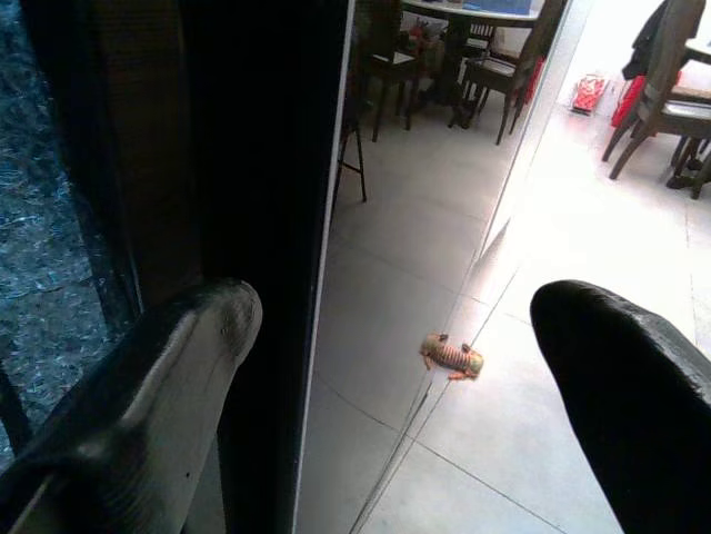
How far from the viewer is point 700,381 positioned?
0.200 feet

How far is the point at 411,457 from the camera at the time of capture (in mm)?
907

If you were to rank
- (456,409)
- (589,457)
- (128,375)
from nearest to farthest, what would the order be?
(128,375)
(589,457)
(456,409)

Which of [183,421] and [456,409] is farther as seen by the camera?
[456,409]

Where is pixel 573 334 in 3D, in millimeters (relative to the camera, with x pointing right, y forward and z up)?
(42, 86, -14)

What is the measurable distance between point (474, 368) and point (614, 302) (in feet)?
3.297

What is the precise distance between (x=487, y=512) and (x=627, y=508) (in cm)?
92.2

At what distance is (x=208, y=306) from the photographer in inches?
3.10

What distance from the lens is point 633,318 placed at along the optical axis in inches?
2.97

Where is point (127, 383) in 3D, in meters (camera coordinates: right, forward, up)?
(-0.031, 0.060, -0.016)

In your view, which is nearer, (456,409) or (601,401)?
(601,401)

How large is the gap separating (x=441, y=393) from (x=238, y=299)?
3.202ft

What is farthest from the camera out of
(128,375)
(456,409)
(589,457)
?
(456,409)

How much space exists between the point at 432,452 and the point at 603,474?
36.10 inches

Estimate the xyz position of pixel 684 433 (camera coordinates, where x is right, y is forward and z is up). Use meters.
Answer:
(0.045, 0.061, -0.023)

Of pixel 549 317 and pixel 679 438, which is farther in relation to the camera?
pixel 549 317

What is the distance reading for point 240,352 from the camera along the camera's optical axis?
3.80 inches

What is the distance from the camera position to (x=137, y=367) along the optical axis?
63mm

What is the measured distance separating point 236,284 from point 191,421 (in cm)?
3.5

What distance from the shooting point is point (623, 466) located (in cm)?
7.3

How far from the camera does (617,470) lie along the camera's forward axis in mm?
75

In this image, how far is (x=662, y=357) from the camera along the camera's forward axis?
0.218 feet
